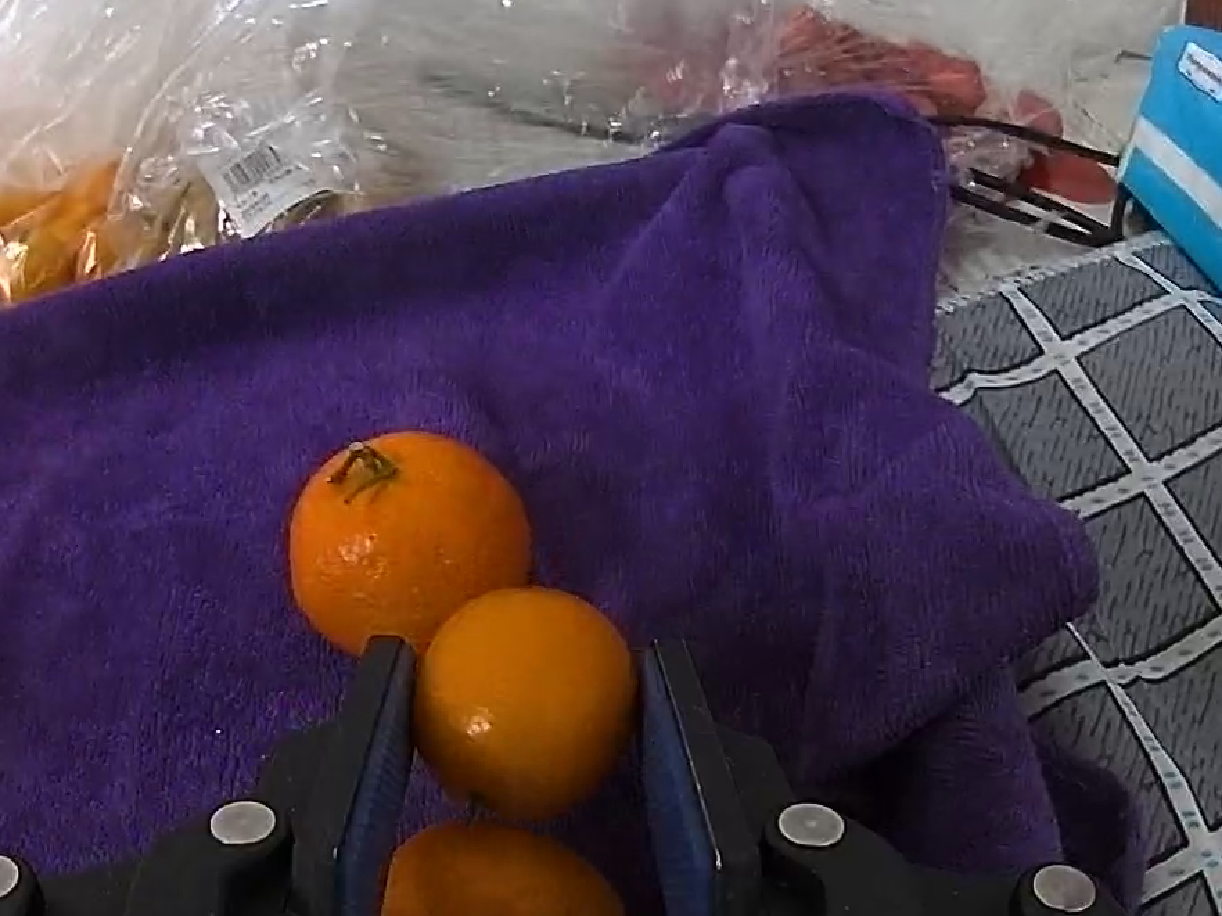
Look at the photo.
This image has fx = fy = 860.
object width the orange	1in
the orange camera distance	4in
